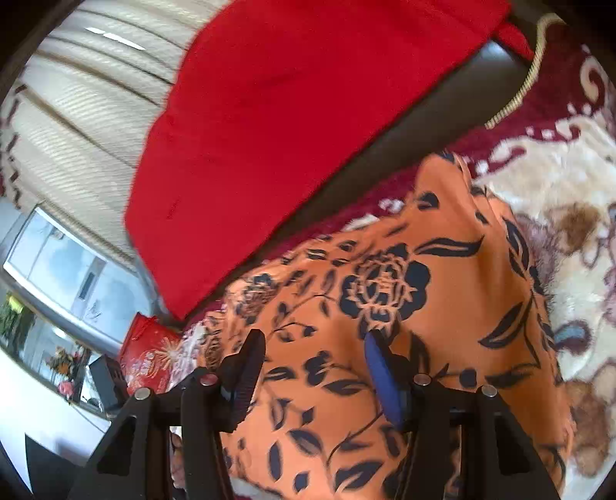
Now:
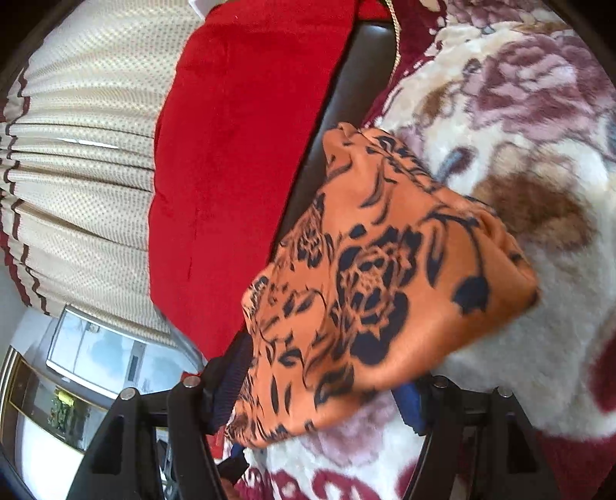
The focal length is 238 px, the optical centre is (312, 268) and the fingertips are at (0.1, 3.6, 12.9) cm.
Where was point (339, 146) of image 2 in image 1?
[457, 195]
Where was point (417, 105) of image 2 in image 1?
[553, 205]
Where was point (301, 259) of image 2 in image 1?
[344, 312]
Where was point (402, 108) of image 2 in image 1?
[528, 186]
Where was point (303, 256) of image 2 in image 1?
[350, 312]
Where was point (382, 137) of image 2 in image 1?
[511, 224]
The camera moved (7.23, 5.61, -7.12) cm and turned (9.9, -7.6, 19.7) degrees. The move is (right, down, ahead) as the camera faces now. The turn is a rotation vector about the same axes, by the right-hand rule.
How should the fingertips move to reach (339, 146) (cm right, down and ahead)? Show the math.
In image 1: (457, 195)
Lens distortion: too large to triangulate
Depth by eye ≈ 19.0 cm
Right of the camera ≈ 2.4 cm
Down from the camera ≈ -10.8 cm
Offset = (right, down, depth) − fingertips = (2.4, -10.8, 19.0) − (0.1, 3.6, 12.9) = (2.3, -14.4, 6.1) cm
Between the fingers? no
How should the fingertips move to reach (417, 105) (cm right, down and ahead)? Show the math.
In image 1: (553, 205)
Lens distortion: too large to triangulate
Depth by eye ≈ 15.9 cm
Right of the camera ≈ 9.3 cm
Down from the camera ≈ -14.4 cm
Offset = (right, down, depth) − fingertips = (9.3, -14.4, 15.9) − (0.1, 3.6, 12.9) = (9.2, -18.0, 3.0) cm
Between the fingers? no
